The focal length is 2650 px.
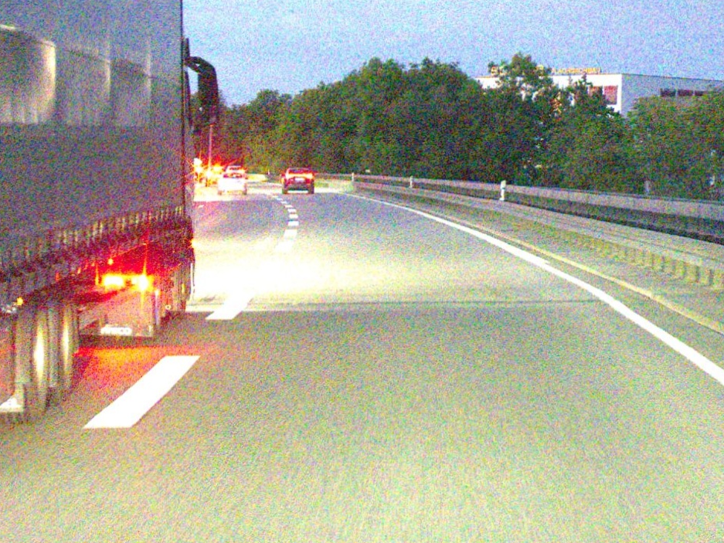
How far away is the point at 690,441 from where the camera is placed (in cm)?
1560

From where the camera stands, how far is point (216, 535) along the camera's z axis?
453 inches

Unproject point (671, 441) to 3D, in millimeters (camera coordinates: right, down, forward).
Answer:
(1827, 997, 15609)

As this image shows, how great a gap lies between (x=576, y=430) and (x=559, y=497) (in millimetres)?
3253

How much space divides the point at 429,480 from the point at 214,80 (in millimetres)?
14871

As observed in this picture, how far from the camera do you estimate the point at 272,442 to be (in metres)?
15.5

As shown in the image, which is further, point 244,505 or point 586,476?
point 586,476

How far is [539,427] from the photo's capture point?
54.2 ft

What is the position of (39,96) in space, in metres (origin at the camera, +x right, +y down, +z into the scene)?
(-1.87, -1.00, 15.38)

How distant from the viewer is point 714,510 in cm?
1241

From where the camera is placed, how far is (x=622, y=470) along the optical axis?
14025mm

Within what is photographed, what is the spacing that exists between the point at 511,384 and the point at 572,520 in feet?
25.4

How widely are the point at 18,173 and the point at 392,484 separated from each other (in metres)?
2.94

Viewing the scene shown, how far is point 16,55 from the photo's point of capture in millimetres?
14580

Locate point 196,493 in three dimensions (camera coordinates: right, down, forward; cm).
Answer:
(-81, 108, 1300)

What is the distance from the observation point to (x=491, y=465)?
47.2 ft

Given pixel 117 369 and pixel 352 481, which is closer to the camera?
pixel 352 481

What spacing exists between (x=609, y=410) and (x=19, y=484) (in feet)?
17.3

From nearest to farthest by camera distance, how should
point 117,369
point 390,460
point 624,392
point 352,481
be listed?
point 352,481 < point 390,460 < point 624,392 < point 117,369

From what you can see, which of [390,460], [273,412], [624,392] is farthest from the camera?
[624,392]

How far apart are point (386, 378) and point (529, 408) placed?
250 centimetres

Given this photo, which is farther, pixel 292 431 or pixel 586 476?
pixel 292 431

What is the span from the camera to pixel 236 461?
1441cm
